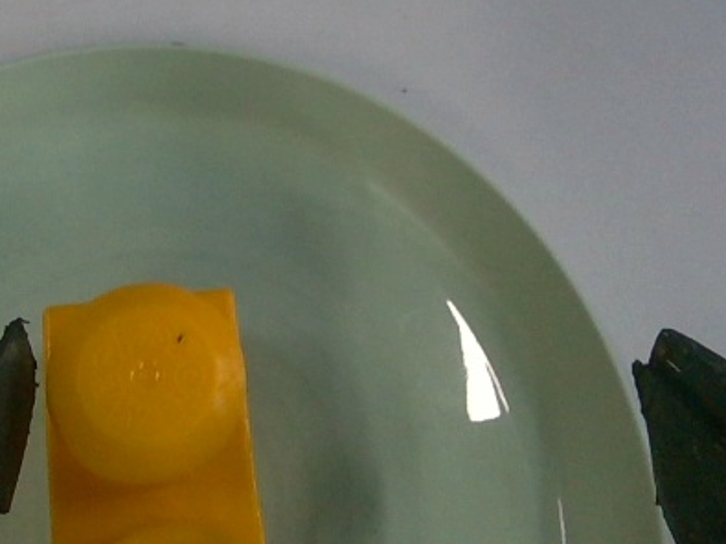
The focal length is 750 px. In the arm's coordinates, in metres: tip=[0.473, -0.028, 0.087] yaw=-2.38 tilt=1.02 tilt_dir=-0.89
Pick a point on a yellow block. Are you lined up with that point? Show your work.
Yellow block: at (151, 464)
Going straight down, the gripper lands at: (286, 443)
Error right in the picture: about -0.024 m
Error up in the picture: about -0.011 m
Picture right, in the arm's axes = (cos(yaw), sin(yaw)) = (cos(-2.38), sin(-2.38)) = (-0.724, -0.690)
Picture up, in the arm's axes = (-sin(yaw), cos(yaw)) = (0.690, -0.724)
Move = error right * picture right + error up * picture up = -0.024 * (-0.724, -0.690) + (-0.011) * (0.690, -0.724) = (0.010, 0.025) m
New position = tip + move = (0.473, -0.028) + (0.010, 0.025) = (0.483, -0.003) m
Distance to move = sqrt(0.010^2 + 0.025^2) = 0.027 m
Lined up (within 0.02 m)? 0.027 >= 0.02, so no
